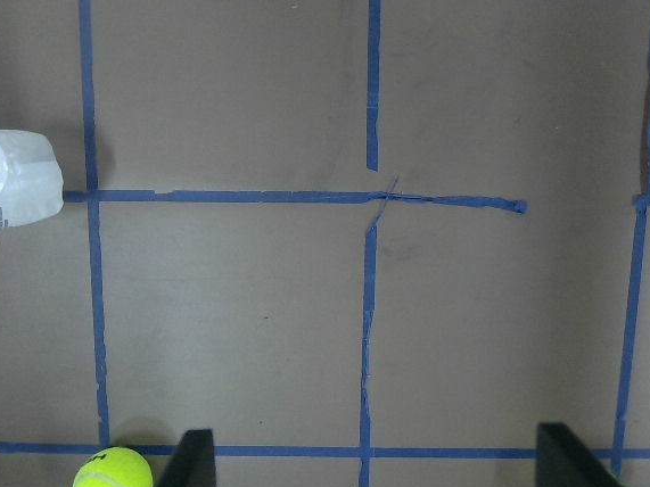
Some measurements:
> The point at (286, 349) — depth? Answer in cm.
Around 48.0 centimetres.
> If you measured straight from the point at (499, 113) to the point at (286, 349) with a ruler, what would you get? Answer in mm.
Just about 279 millimetres.
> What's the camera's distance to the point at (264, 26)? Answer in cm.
It's about 44.1 centimetres away.
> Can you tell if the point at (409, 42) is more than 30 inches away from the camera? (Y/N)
N.
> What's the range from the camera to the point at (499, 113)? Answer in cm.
Somewhere near 44.9 centimetres.
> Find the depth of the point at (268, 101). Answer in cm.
The depth is 44.9 centimetres.
